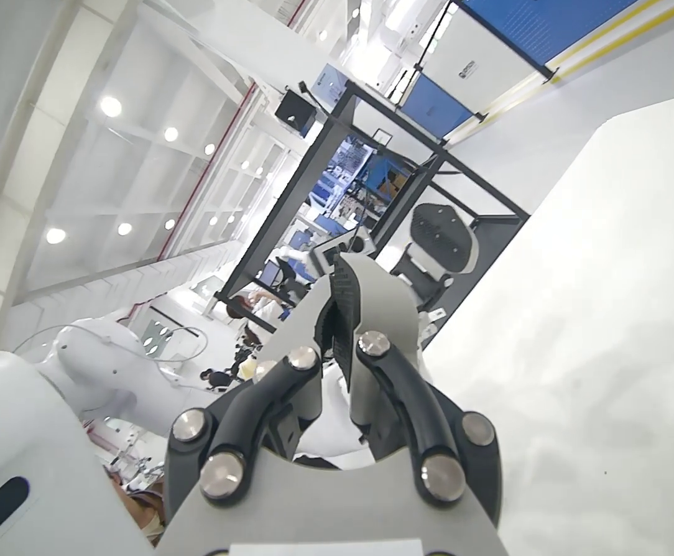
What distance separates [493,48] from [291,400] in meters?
3.450

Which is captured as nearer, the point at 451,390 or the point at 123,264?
the point at 451,390

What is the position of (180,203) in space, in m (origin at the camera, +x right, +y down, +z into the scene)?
(-2.500, -1.144, 4.684)

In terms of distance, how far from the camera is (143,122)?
322.2 centimetres

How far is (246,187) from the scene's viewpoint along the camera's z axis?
5.287 m

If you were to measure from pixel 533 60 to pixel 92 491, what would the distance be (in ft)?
11.033

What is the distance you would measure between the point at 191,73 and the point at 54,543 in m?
4.367

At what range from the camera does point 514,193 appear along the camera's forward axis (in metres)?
1.796

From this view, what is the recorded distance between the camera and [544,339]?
0.354 m

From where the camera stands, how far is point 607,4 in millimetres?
1528

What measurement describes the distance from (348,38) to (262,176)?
276.8 centimetres

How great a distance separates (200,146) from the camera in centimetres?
429.6

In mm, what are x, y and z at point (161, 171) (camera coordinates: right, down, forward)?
(-2388, -1408, 3945)

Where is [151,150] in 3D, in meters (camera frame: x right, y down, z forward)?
(-2.301, -1.548, 3.546)

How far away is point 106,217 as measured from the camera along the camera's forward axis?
3.591m

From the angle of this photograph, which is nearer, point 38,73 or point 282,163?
point 38,73

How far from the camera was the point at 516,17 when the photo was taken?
6.486ft

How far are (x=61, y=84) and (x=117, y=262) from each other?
2.658m

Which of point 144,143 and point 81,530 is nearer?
point 81,530

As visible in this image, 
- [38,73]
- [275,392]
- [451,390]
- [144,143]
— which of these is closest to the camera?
[275,392]

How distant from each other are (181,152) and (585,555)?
4.907m

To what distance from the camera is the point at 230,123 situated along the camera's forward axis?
4.489 m

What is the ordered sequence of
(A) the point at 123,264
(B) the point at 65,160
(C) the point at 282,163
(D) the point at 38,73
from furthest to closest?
(C) the point at 282,163
(A) the point at 123,264
(B) the point at 65,160
(D) the point at 38,73
